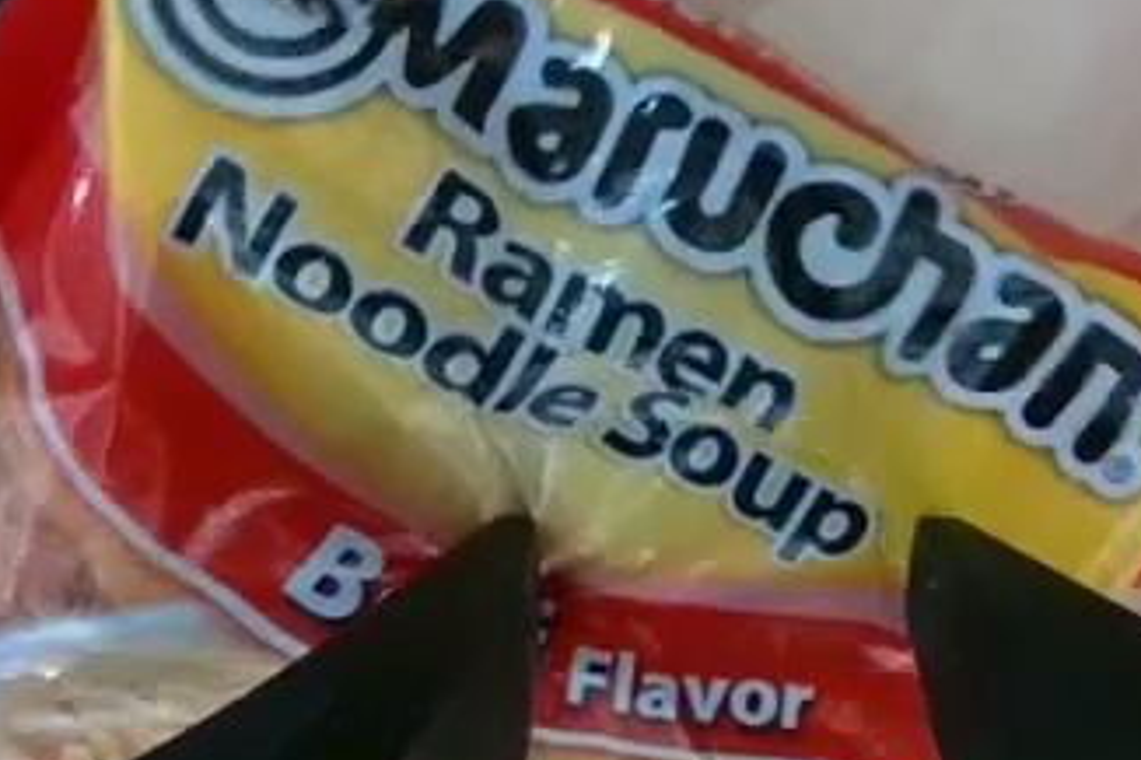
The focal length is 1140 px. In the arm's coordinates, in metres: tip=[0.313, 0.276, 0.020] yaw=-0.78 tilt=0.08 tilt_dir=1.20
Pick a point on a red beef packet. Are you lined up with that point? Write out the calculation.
Red beef packet: at (537, 387)
Spot straight below the gripper: (720, 558)
Offset right in the picture ≈ -0.017 m
Offset up in the picture ≈ 0.018 m
Picture right, in the arm's axes = (cos(yaw), sin(yaw)) = (cos(-0.78), sin(-0.78)) = (0.711, -0.703)
Picture up, in the arm's axes = (-sin(yaw), cos(yaw)) = (0.703, 0.711)
Move = offset right × picture right + offset up × picture up = -0.017 × (0.711, -0.703) + 0.018 × (0.703, 0.711) = (0.001, 0.025) m
Target = tip + move = (0.313, 0.276) + (0.001, 0.025) = (0.314, 0.301) m
Distance to move = √(0.001² + 0.025²) = 0.025 m
Lined up (within 0.02 m)? 0.025 ≥ 0.02, so no
